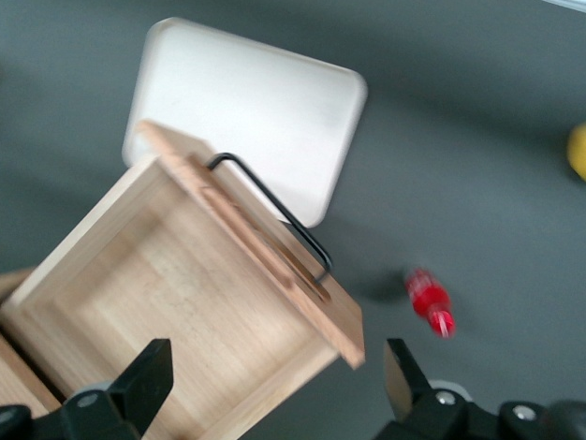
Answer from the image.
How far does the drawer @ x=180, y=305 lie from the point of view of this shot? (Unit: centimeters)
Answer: 37.7 cm
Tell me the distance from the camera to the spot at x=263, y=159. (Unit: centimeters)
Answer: 62.3 cm
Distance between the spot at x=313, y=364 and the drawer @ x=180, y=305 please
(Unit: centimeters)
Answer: 15.3 cm
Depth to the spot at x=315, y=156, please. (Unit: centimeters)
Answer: 60.8 cm
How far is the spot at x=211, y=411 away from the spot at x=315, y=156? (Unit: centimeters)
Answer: 40.4 cm
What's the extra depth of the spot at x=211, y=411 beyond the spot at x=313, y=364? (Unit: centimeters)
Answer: 6.3 cm
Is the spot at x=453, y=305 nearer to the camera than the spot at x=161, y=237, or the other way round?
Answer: the spot at x=161, y=237
